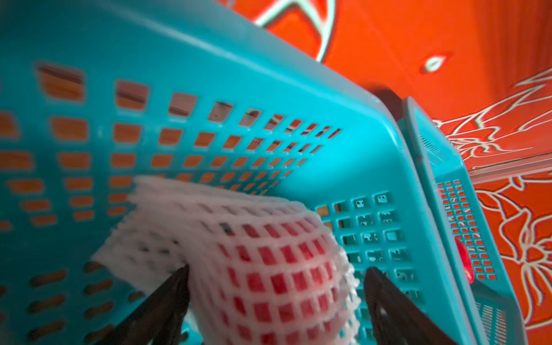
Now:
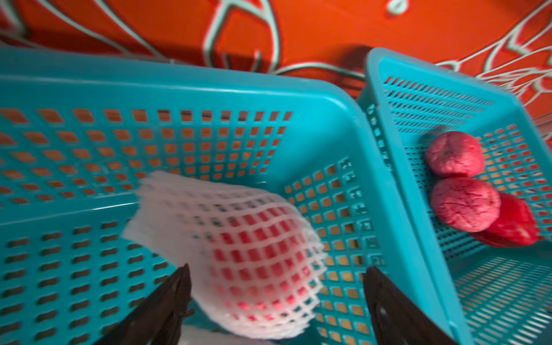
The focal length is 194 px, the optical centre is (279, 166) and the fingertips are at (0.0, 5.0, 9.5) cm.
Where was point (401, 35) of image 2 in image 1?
[420, 90]
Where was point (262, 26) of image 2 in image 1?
[314, 38]
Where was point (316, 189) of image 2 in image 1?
[335, 223]
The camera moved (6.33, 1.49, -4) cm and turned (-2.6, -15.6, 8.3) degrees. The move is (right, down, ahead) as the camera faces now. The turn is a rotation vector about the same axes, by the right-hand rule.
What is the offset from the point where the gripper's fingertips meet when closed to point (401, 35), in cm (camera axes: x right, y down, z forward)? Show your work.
In image 1: (420, 90)
Lens distortion: small
With the camera's turn undone = (420, 90) rotated by (2.6, 15.6, -8.3) degrees = (510, 25)
Disparity in x = 510 - 401 = 109 px
Pixels from centre = 510 - 279 = 231 px
Depth = (focal length * move right - pixels from centre * move ahead) / disparity = (194 * 6.33 - 231 * (-4)) / 109 = (1228.02 - (-924)) / 109 = 2152.02 / 109 = 19.7 cm
Right of the camera: about 12.4 cm
Down from the camera: about -12.5 cm
From the fingertips = (right, down, depth) - fingertips = (12.4, -12.5, 19.7) - (0.0, 5.0, 9.5) = (12.4, -17.5, 10.2) cm
Would the fingertips close on that exact spot? no
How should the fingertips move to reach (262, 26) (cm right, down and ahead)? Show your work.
In image 1: (314, 38)
Lens distortion: small
With the camera's turn undone = (314, 38) rotated by (2.6, 15.6, -8.3) degrees = (352, 6)
Disparity in x = 352 - 262 = 90 px
Pixels from centre = 352 - 279 = 73 px
Depth = (focal length * move right - pixels from centre * move ahead) / disparity = (194 * 6.33 - 73 * (-4)) / 90 = (1228.02 - (-292)) / 90 = 1520.02 / 90 = 16.9 cm
Right of the camera: about -1.5 cm
Down from the camera: about -11.5 cm
From the fingertips = (right, down, depth) - fingertips = (-1.5, -11.5, 16.9) - (0.0, 5.0, 9.5) = (-1.5, -16.5, 7.4) cm
Would the fingertips close on that exact spot? no
